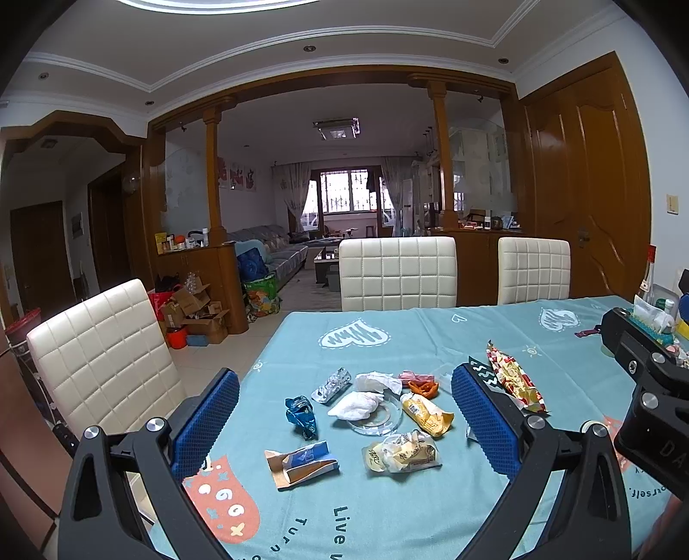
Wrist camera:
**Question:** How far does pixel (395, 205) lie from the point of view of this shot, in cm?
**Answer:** It's roughly 499.8 cm from the lens.

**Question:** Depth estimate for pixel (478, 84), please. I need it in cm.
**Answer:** Around 160.0 cm.

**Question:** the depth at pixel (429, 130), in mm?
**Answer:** I'd estimate 3609 mm.

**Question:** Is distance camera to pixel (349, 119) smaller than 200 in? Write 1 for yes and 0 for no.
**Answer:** 1

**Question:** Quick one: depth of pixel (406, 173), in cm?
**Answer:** It's about 485.2 cm away.

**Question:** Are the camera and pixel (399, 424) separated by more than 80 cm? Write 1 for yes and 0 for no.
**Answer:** 0

